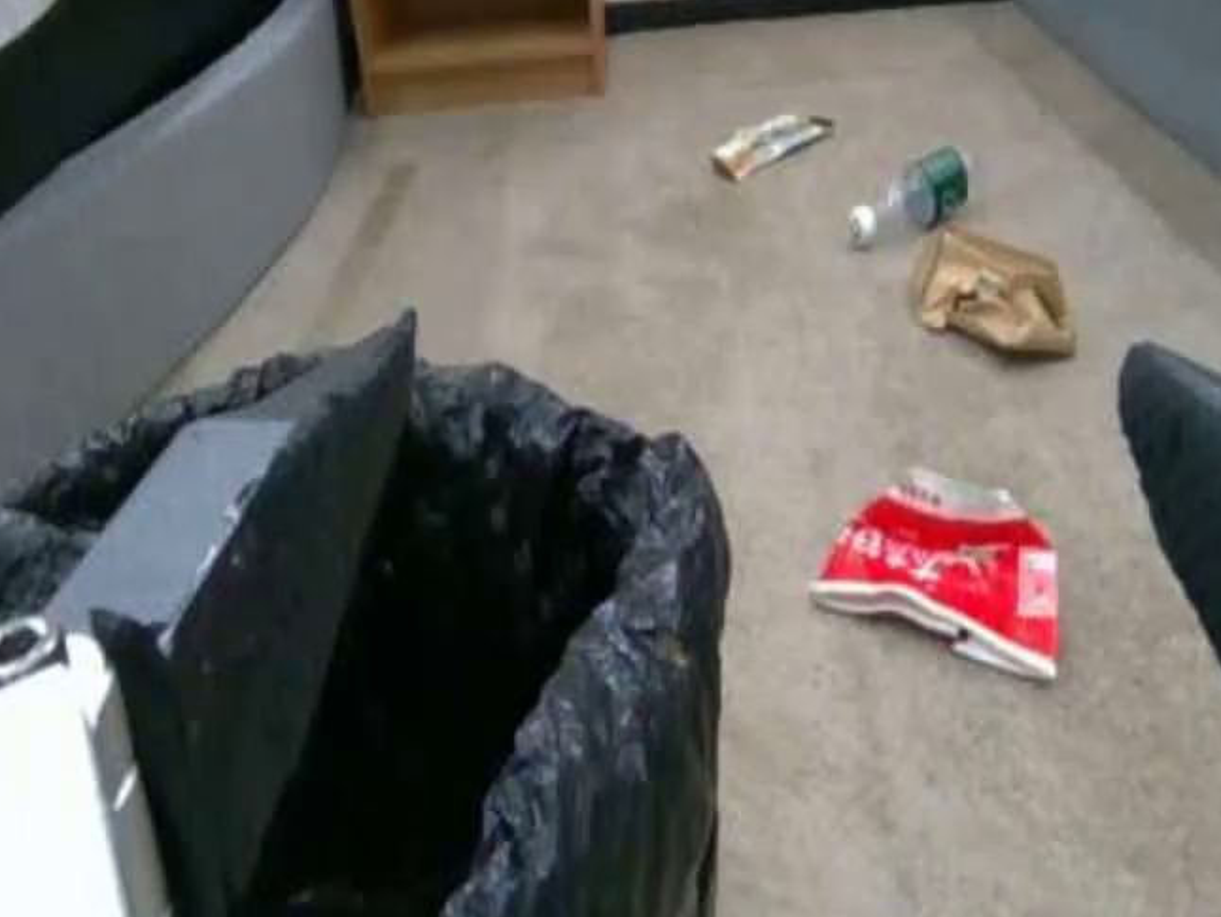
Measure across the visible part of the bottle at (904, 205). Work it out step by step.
Real size ≈ 15.8 cm
Opposite edges: (850, 238), (967, 168)
Size in the image = √((967 - 850)² + (238 - 168)²) = 136 px
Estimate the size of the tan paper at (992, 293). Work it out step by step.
Real size ≈ 15.7 cm
Opposite edges: (915, 268), (1071, 319)
Size in the image = √((1071 - 915)² + (319 - 268)²) = 164 px
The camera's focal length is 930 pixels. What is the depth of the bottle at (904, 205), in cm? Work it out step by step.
Distance = focal length · real size / size in the image = 930 · 15.8 / 136 = 108.0 cm
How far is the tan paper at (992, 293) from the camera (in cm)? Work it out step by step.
Distance = focal length · real size / size in the image = 930 · 15.7 / 164 = 89.0 cm
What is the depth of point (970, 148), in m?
1.288
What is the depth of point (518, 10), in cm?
170.5
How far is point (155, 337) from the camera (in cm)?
92.2
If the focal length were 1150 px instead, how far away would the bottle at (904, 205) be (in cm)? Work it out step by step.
Distance = focal length · real size / size in the image = 1150 · 15.8 / 136 = 133.6 cm
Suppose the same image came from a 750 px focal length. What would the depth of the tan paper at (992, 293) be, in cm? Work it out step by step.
Distance = focal length · real size / size in the image = 750 · 15.7 / 164 = 71.8 cm
